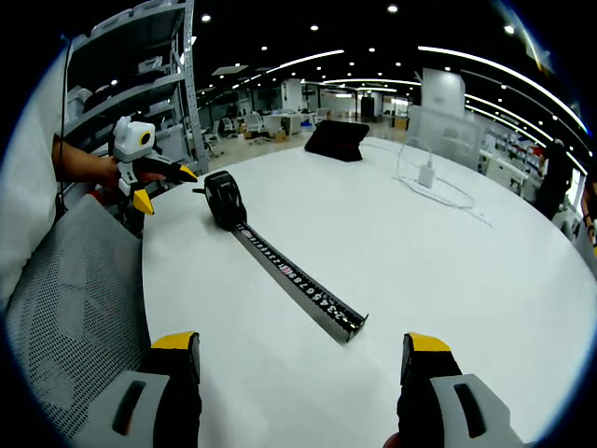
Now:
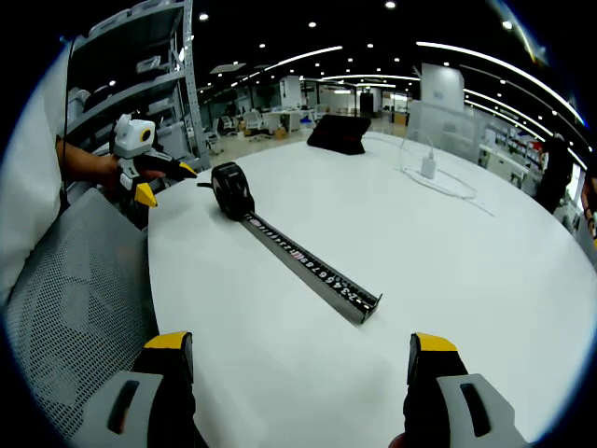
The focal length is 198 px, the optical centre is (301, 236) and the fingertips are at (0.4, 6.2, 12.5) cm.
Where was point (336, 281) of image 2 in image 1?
[323, 298]
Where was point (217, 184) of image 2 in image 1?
[210, 193]
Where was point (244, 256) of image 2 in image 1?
[235, 267]
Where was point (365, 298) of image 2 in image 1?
[351, 317]
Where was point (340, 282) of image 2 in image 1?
[327, 299]
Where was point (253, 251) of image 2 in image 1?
[243, 262]
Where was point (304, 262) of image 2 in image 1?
[292, 278]
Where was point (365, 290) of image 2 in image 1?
[351, 309]
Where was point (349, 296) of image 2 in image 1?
[335, 314]
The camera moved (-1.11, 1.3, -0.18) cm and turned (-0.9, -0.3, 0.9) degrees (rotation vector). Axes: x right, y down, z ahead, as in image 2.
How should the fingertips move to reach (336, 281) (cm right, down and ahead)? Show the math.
Same point in image 1: (323, 298)
Lens distortion: too large to triangulate
Estimated depth: about 18.8 cm
Right of the camera = (x - centre x) * depth / focal length = (336 - 301) * 18.8 / 198 = 3.3 cm
Down from the camera = (y - centre y) * depth / focal length = (281 - 236) * 18.8 / 198 = 4.3 cm
From the fingertips = (right, down, depth) - fingertips = (3.3, 4.3, 18.8) - (0.4, 6.2, 12.5) = (2.9, -1.9, 6.3) cm
Would the fingertips close on that exact spot? no
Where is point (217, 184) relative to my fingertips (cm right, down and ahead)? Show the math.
Same point in image 1: (210, 193)
Lens distortion: small
With the camera's turn undone = (210, 193) rotated by (0.9, 0.3, -0.9) degrees = (210, 191)
Disparity in x = 210 - 217 = -7 px, too small to triangulate
Estimated depth: about 29.4 cm
Right of the camera: about -13.6 cm
Down from the camera: about -8.5 cm
From the fingertips = (right, down, depth) - fingertips = (-13.6, -8.5, 29.4) - (0.4, 6.2, 12.5) = (-14.0, -14.7, 16.9) cm
Would the fingertips close on that exact spot? no
